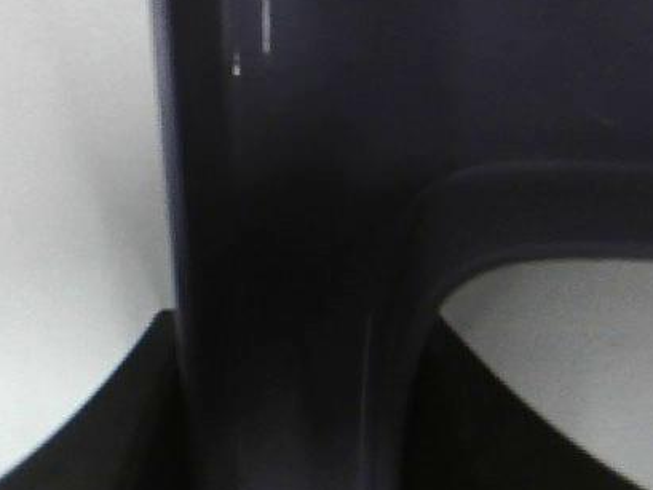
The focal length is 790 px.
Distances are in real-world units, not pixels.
the spot at column 134, row 433 distance from the spot at column 342, row 284 ... 1.8 inches
the spot at column 342, row 284 depth estimate ... 4.9 inches
the spot at column 543, row 473/the spot at column 628, row 358 closer to camera ... the spot at column 543, row 473
the spot at column 315, row 351 depth value ... 5.0 inches
spatial distance the spot at column 403, row 275 to the spot at column 315, row 351 ... 0.7 inches
nearer the camera, the spot at column 134, row 433 or the spot at column 125, row 241 ... the spot at column 134, row 433
the spot at column 403, row 275 observed depth ... 4.8 inches
